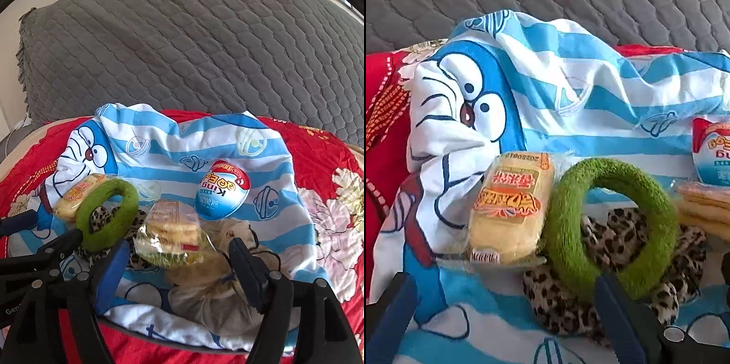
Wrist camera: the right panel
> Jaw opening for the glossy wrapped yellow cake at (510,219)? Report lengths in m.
Roughly 0.036 meters
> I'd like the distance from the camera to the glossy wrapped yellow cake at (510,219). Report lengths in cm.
Roughly 13.8 centimeters
